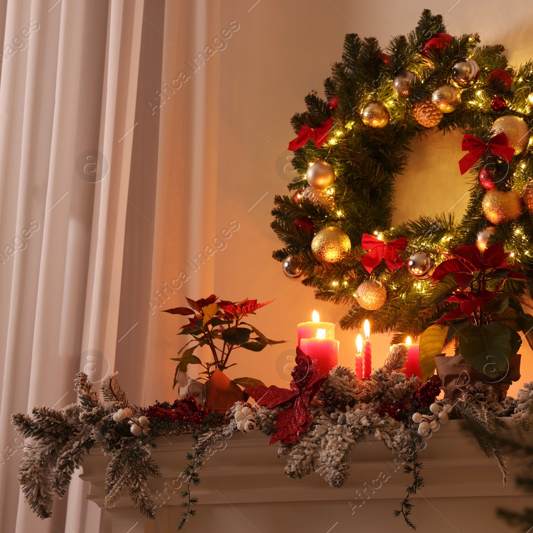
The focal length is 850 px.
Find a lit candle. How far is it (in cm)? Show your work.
Location: (367, 351)
Edges: (366, 320), (367, 377)
Size in the image = √((367 − 366)² + (377 − 320)²) = 57 px
Actual size ≈ 9.9 cm
Depth = focal length × actual size ÷ size in the image = 850 × 9.9 ÷ 57 = 147.6 cm
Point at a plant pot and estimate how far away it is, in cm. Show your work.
Location: (470, 375)
Edges: (437, 375), (519, 378)
Size in the image = √((519 − 437)² + (378 − 375)²) = 82 px
Actual size ≈ 12.6 cm
Depth = focal length × actual size ÷ size in the image = 850 × 12.6 ÷ 82 = 130.6 cm
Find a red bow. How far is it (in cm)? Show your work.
Location: (482, 147)
Edges: (458, 161), (508, 144)
Size in the image = √((508 − 458)² + (161 − 144)²) = 53 px
Actual size ≈ 9.5 cm
Depth = focal length × actual size ÷ size in the image = 850 × 9.5 ÷ 53 = 152.4 cm
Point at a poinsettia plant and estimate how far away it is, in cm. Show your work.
Location: (481, 311)
Edges: (468, 247), (494, 378)
Size in the image = √((494 − 468)² + (378 − 247)²) = 134 px
Actual size ≈ 21.4 cm
Depth = focal length × actual size ÷ size in the image = 850 × 21.4 ÷ 134 = 135.7 cm
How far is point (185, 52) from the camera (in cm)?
185.6
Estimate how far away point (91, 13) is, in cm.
171.6
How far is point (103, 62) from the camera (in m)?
1.722
